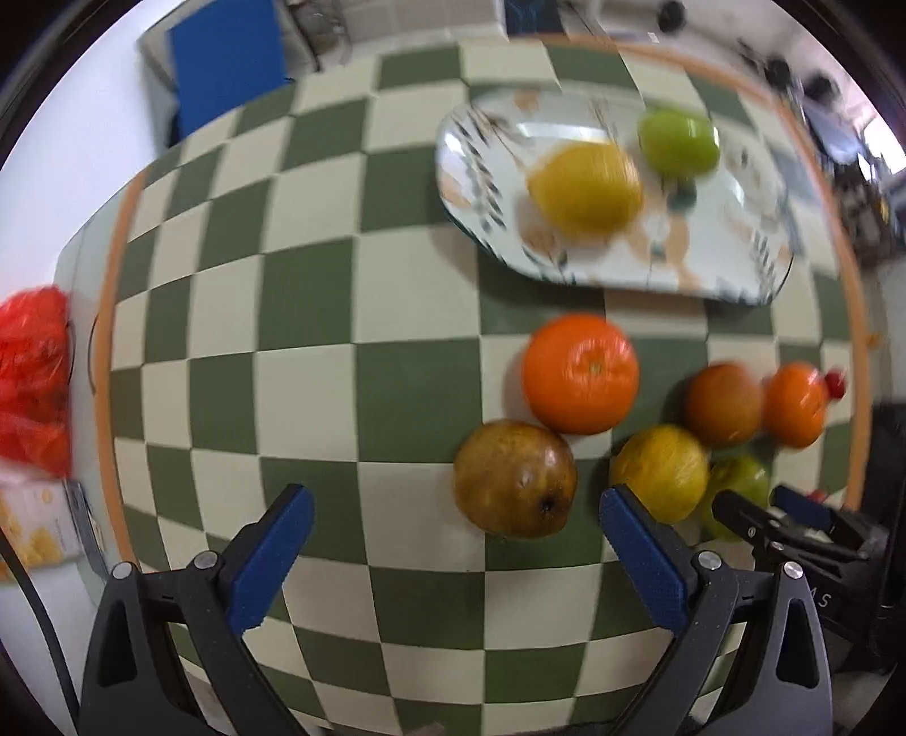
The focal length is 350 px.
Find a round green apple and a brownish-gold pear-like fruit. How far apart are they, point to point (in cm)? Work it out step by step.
Round green apple: at (678, 142), depth: about 14.9 cm
Brownish-gold pear-like fruit: at (514, 479), depth: about 15.9 cm
Offset in the image plane: about 23.3 cm
Depth offset = 15.9 - 14.9 = 1.0 cm
Total distance = sqrt(offset in the image plane^2 + depth offset^2) = sqrt(23.3^2 + 1.0^2) = 23.3 cm
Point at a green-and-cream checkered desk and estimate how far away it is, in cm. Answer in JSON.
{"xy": [306, 363], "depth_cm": 22.4}
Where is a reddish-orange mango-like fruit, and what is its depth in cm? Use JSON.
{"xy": [723, 405], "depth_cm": 15.5}
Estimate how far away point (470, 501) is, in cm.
16.7
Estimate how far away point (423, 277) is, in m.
0.218
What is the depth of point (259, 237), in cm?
23.1
